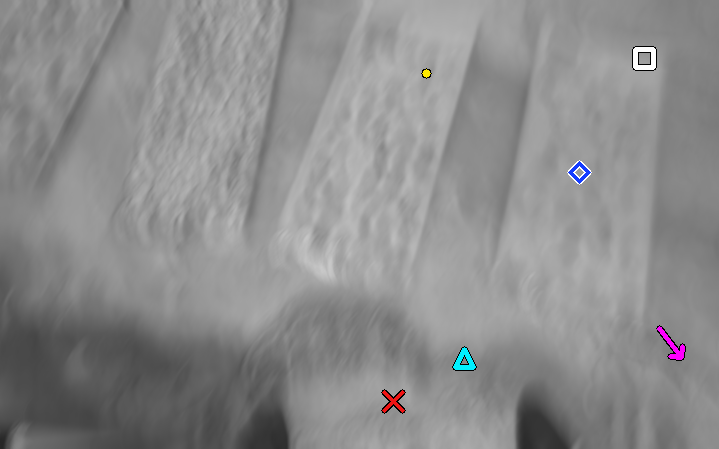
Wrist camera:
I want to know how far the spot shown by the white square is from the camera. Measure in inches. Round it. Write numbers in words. Thirteen inches
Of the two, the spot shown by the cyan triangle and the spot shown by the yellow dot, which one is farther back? The spot shown by the yellow dot
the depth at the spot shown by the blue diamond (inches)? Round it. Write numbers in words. Twelve inches
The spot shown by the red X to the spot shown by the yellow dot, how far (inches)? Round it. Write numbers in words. Eight inches
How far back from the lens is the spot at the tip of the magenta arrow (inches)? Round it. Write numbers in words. Eleven inches
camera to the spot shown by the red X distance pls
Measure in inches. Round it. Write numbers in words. Twelve inches
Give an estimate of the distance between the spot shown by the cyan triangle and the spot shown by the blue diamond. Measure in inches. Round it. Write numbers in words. Six inches
